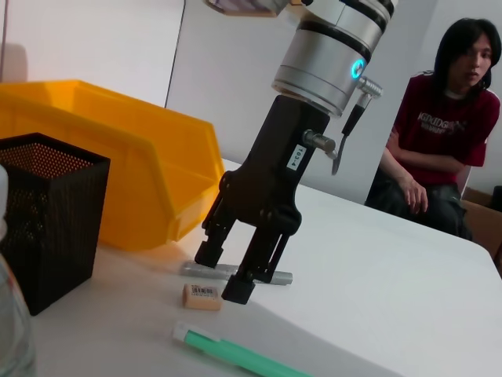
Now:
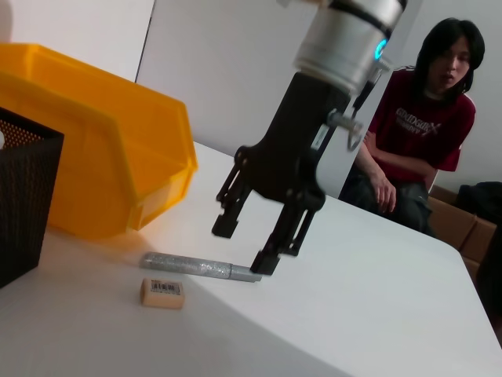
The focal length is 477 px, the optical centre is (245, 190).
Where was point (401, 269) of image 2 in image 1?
[428, 268]
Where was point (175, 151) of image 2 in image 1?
[206, 168]
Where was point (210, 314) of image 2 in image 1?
[246, 314]
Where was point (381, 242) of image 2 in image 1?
[408, 244]
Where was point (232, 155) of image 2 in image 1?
hidden
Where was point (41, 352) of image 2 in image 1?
[100, 349]
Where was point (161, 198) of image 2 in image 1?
[196, 211]
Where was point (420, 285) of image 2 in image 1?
[447, 283]
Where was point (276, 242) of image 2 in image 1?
moved
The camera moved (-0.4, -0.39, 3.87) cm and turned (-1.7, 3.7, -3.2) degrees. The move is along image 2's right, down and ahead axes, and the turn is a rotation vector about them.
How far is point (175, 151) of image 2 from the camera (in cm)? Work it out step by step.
In image 1: (206, 168)
Lens distortion: small
Without the rotation = (206, 168) rotated by (1.7, -3.7, 3.2) degrees = (176, 151)
Shift in x = 176 − 175 = 1 px, too small to triangulate
Estimated depth ≈ 50.8 cm
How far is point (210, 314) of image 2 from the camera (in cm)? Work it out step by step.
In image 1: (246, 314)
Lens distortion: small
Without the rotation = (246, 314) rotated by (1.7, -3.7, 3.2) degrees = (209, 298)
Shift in y = 298 − 314 = -16 px
Pixels from centre = 298 − 190 = 108 px
Depth = (focal length × move down − pixels from centre × move ahead) ÷ shift = (477 × (-0.39) − 108 × 3.87) ÷ (-16) = (-186.03 − 417.96) ÷ (-16) = -603.99 ÷ (-16) = 37.7 cm
